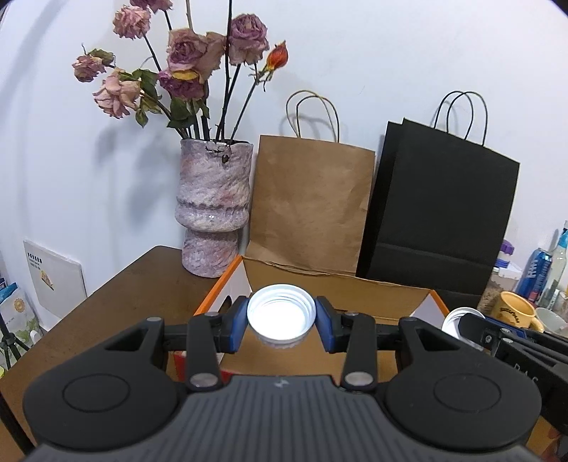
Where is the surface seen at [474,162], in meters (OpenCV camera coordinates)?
(0.314, -0.122, 0.337)

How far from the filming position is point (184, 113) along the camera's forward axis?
14.54 inches

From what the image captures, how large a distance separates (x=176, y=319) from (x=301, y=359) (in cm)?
18.3

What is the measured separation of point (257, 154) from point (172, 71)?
226 millimetres

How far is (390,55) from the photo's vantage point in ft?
1.272

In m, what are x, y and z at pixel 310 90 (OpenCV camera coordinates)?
(0.051, -0.272, 0.437)

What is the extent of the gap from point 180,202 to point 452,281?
0.494 meters

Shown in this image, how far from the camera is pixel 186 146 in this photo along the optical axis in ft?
1.256

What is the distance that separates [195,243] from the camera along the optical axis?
1.462ft

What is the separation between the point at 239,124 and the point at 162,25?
32.6 centimetres

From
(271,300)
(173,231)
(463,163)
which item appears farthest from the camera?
(173,231)

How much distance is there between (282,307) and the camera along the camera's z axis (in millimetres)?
135

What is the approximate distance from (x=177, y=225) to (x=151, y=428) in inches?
22.46

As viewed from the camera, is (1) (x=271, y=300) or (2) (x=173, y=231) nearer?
(1) (x=271, y=300)

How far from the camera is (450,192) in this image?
35.9 centimetres

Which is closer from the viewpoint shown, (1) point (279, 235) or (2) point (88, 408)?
(2) point (88, 408)

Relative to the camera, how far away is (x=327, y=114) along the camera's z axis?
449 millimetres

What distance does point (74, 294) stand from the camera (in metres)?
0.705

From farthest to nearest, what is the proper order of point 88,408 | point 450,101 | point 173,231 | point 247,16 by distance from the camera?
point 173,231, point 450,101, point 247,16, point 88,408

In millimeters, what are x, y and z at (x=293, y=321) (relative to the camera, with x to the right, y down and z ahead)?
(6, 42, 129)

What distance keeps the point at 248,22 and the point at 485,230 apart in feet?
1.592

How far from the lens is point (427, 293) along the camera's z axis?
1.276 feet
